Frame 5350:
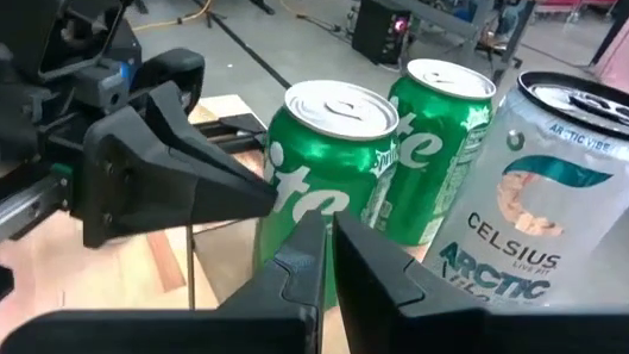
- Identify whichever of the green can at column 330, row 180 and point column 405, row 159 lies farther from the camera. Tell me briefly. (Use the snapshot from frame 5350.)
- I'd go with point column 405, row 159.
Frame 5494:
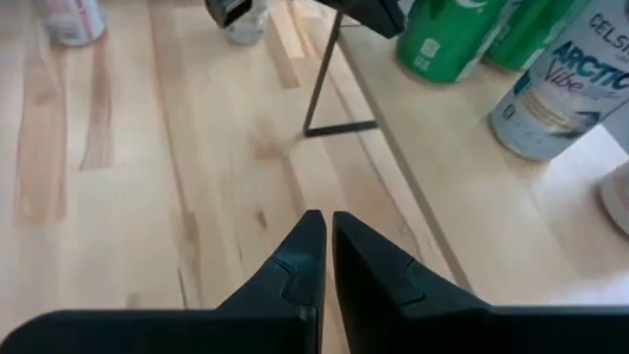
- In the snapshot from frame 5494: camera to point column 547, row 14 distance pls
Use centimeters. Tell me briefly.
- 28.8 cm from the camera.
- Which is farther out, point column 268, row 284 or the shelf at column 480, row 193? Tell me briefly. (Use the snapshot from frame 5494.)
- The more distant is the shelf at column 480, row 193.
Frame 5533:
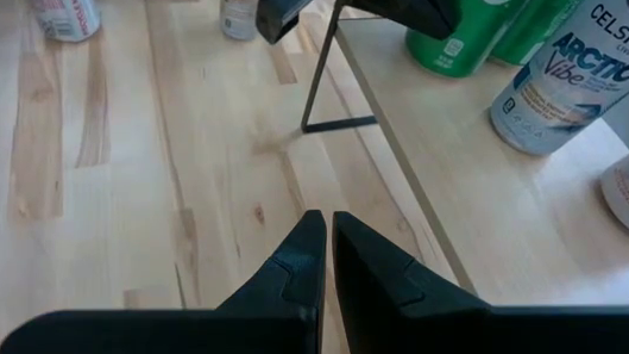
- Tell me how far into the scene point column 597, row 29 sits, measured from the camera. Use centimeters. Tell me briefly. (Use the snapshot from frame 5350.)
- It's about 521.8 cm away.
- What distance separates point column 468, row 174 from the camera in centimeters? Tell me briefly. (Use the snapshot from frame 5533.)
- The camera is 26.3 cm from point column 468, row 174.
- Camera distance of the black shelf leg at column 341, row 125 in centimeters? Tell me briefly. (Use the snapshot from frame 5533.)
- Around 45.7 cm.
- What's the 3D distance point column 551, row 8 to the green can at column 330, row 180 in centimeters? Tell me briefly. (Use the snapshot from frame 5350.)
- Approximately 636.1 cm.
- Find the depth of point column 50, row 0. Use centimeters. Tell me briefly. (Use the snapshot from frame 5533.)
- The depth is 38.3 cm.
